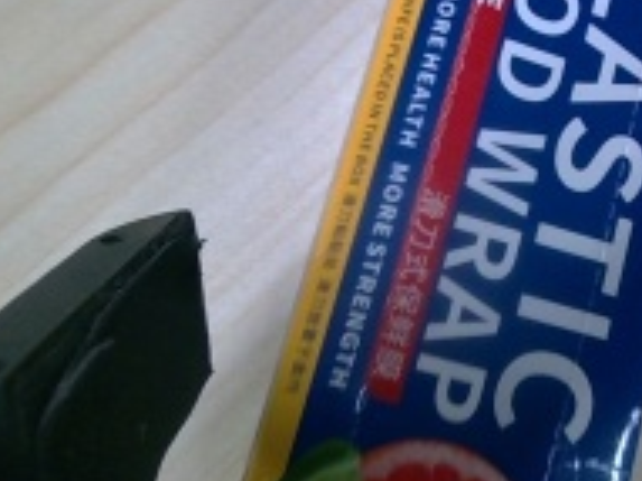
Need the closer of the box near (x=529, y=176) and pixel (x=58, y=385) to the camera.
Should be pixel (x=58, y=385).

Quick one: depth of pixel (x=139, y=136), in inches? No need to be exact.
Roughly 6 inches.

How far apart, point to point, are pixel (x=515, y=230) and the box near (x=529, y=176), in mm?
Roughly 7 millimetres in a straight line.

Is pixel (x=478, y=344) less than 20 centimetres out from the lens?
yes

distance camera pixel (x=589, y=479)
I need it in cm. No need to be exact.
Somewhere near 9 centimetres.

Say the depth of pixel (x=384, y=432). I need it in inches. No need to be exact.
That's 4 inches.

